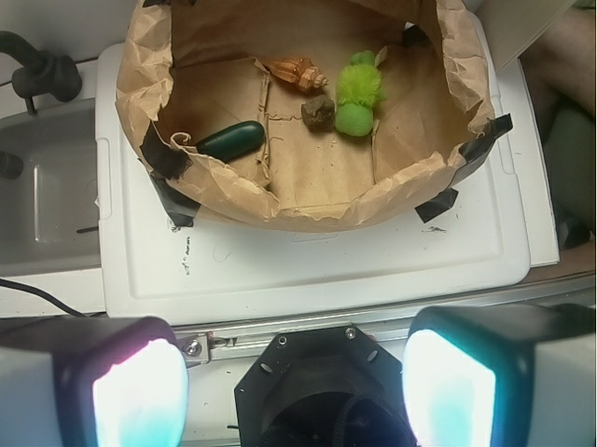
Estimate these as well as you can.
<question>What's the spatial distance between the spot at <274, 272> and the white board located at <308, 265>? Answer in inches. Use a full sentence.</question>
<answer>The vector from the spot at <274, 272> to the white board located at <308, 265> has a length of 1.3 inches.</answer>
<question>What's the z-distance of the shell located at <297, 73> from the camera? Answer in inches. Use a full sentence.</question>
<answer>The depth of the shell located at <297, 73> is 11.1 inches.</answer>
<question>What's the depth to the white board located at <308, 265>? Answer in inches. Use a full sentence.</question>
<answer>The white board located at <308, 265> lies at roughly 11.5 inches from the camera.</answer>
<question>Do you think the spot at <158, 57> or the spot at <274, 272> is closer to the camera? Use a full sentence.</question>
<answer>The nearer to the camera, of the spot at <158, 57> and the spot at <274, 272>, is the spot at <158, 57>.</answer>
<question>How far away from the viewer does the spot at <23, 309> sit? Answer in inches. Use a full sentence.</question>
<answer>The depth of the spot at <23, 309> is 12.2 inches.</answer>
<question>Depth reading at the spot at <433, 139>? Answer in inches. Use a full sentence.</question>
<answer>The depth of the spot at <433, 139> is 11.3 inches.</answer>
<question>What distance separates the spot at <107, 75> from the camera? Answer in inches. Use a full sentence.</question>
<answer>The photo places the spot at <107, 75> at a depth of 12.3 inches.</answer>
